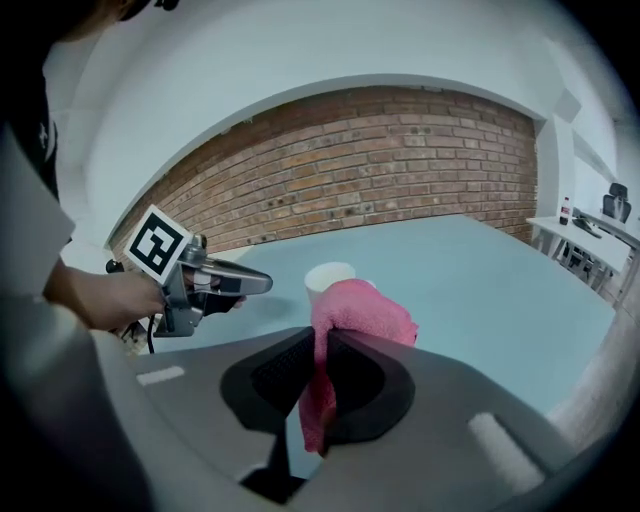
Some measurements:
Question: Which of these two is further from the camera: the spot at pixel (376, 317), the spot at pixel (233, 132)?
Answer: the spot at pixel (233, 132)

Question: Which of these two is further from the camera: the spot at pixel (389, 284), the cloth at pixel (362, 310)?
Answer: the spot at pixel (389, 284)

Question: Which of these two is further from the camera: the spot at pixel (335, 241), the spot at pixel (321, 233)?
Answer: the spot at pixel (321, 233)

Question: Report the depth value at the spot at pixel (255, 185).
Answer: 28.0 inches

Question: i need the depth for the spot at pixel (438, 215)
Answer: 26.1 inches

Question: need distance the spot at pixel (321, 233) to the spot at pixel (335, 241)
Answer: 6.6 inches

